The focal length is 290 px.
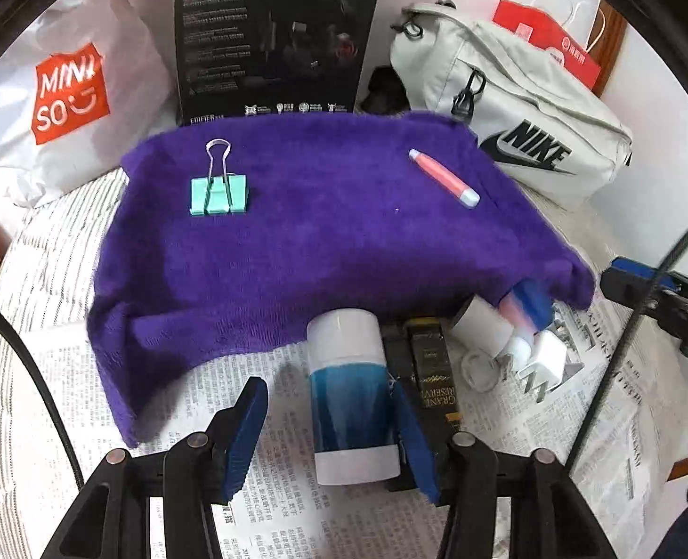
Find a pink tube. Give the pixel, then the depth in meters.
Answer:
(444, 178), 0.257 meters

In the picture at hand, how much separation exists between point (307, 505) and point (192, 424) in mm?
69

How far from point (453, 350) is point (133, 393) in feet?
0.574

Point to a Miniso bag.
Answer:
(60, 95)

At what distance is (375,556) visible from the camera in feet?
0.287

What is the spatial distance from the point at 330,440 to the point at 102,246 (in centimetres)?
16.5

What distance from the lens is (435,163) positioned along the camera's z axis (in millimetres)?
266

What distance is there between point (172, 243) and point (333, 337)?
0.132m

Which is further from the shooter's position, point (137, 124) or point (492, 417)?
point (137, 124)

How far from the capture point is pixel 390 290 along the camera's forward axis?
0.448ft

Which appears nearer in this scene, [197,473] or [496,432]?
[197,473]

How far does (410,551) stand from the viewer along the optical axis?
9.0 centimetres

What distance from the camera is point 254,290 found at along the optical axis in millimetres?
160

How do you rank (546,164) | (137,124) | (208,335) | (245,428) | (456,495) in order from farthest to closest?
1. (546,164)
2. (137,124)
3. (208,335)
4. (245,428)
5. (456,495)

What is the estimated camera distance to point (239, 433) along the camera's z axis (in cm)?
7.6

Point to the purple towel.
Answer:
(324, 228)

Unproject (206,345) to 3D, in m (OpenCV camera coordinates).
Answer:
(-0.065, 0.030, 0.122)

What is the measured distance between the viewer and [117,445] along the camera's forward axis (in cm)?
9.5

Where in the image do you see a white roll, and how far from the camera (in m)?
[480,322], 0.148 m

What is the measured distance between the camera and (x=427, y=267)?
193 mm

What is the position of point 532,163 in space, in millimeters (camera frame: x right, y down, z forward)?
(239, -153, 289)

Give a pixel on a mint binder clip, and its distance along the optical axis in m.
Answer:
(218, 192), 0.188 m
